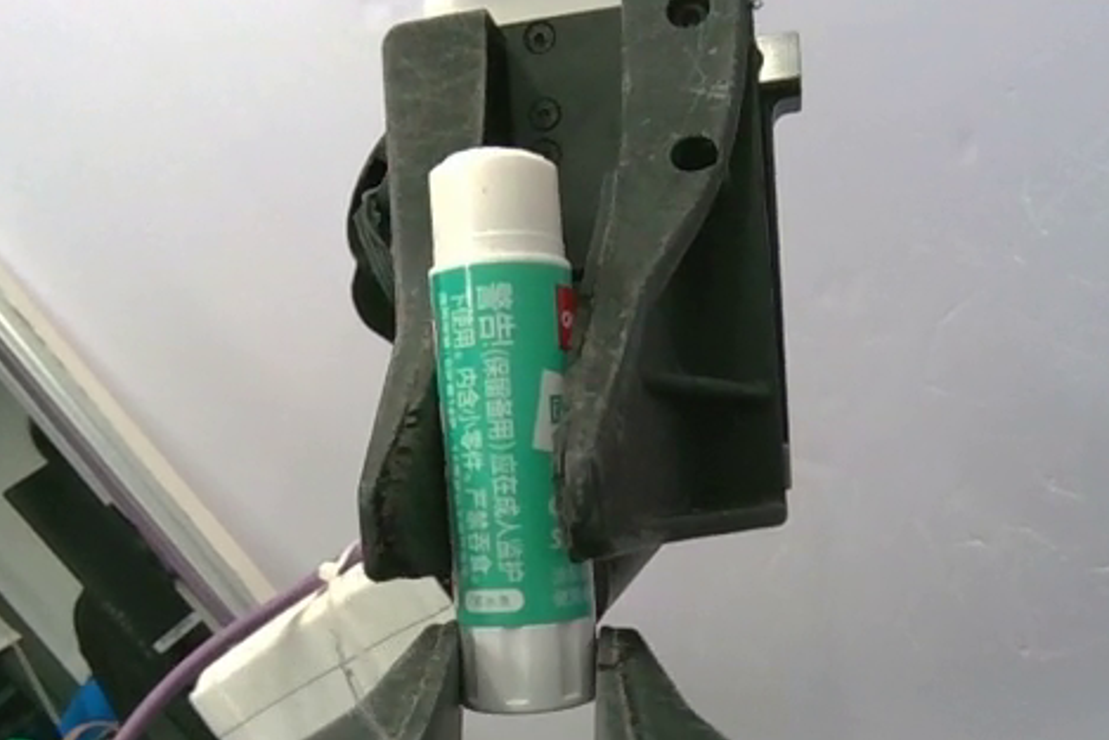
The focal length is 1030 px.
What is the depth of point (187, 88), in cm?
70.7
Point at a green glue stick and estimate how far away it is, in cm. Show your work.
Location: (502, 280)
Edge pixels: (492, 150), (531, 712)
Apparent span = √((531 − 492)² + (712 − 150)²) = 563 px
Actual span ≈ 7.5 cm
Depth = focal length × actual span / apparent span = 1030 × 7.5 / 563 = 13.7 cm
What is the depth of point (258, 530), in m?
0.812
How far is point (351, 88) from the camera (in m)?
0.678
